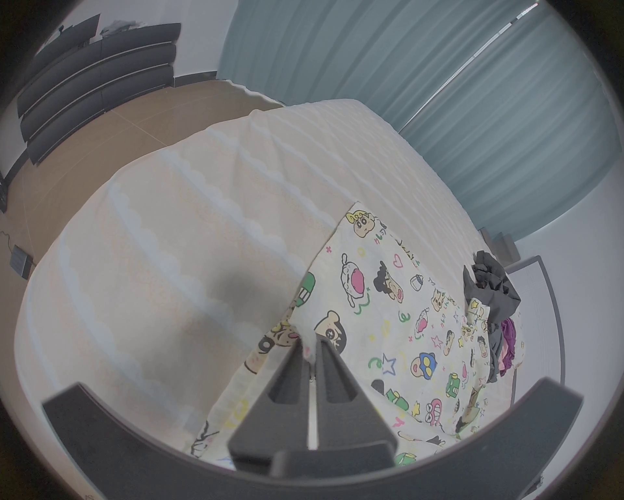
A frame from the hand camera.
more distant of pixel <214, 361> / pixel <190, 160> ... Pixel <190, 160>.
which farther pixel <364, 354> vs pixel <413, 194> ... Pixel <413, 194>.
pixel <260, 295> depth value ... 0.136 m.
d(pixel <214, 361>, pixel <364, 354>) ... 0.133 m.
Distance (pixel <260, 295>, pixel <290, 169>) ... 0.173 m.
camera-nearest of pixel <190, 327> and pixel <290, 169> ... Pixel <190, 327>.
